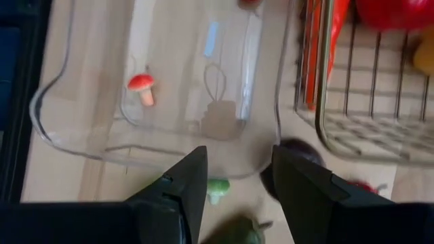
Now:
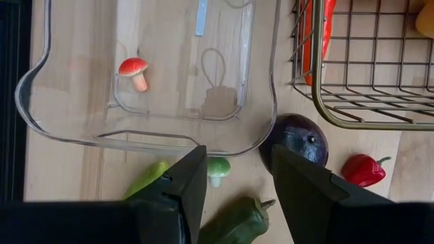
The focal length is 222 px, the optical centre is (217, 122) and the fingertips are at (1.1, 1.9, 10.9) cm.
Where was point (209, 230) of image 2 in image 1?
out of view
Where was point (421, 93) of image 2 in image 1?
[417, 126]
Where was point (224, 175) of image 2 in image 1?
[223, 194]
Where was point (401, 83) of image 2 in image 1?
[398, 115]
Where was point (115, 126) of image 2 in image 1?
[119, 139]
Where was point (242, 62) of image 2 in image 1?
[244, 79]
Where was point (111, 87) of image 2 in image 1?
[118, 99]
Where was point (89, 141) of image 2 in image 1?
[95, 154]
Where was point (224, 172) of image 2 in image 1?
[223, 191]
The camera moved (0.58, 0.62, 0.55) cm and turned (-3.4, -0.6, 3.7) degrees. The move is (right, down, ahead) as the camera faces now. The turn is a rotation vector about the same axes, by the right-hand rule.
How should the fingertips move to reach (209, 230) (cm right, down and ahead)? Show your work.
Match in image 1: out of view, so can't triangulate
Depth by eye ≈ 24.5 cm
Right of the camera = (x - centre x) × depth / focal length = (209 - 217) × 24.5 / 222 = -0.9 cm
Down from the camera = (y - centre y) × depth / focal length = (230 - 122) × 24.5 / 222 = 11.9 cm
From the fingertips = (right, down, depth) - fingertips = (-0.9, 11.9, 24.5) - (1.1, 1.9, 10.9) = (-2.0, 10.0, 13.6) cm
Between the fingers? no
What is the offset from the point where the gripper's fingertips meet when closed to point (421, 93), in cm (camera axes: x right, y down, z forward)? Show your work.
Match in image 1: (417, 126)
Lens distortion: small
With the camera's turn undone = (417, 126) rotated by (3.4, 0.6, -3.7) degrees = (421, 100)
Parallax in y = 100 - 93 = 7 px, too small to triangulate
Depth by eye ≈ 23.7 cm
Right of the camera ≈ 22.1 cm
Down from the camera ≈ -3.2 cm
From the fingertips = (right, down, depth) - fingertips = (22.1, -3.2, 23.7) - (1.1, 1.9, 10.9) = (21.0, -5.1, 12.8) cm
Between the fingers? no
